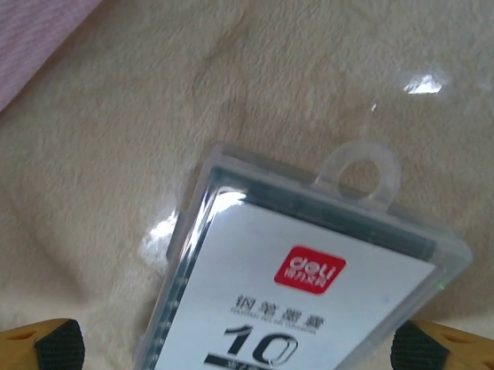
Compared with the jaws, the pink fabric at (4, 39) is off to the left.
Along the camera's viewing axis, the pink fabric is 5.9 cm out.
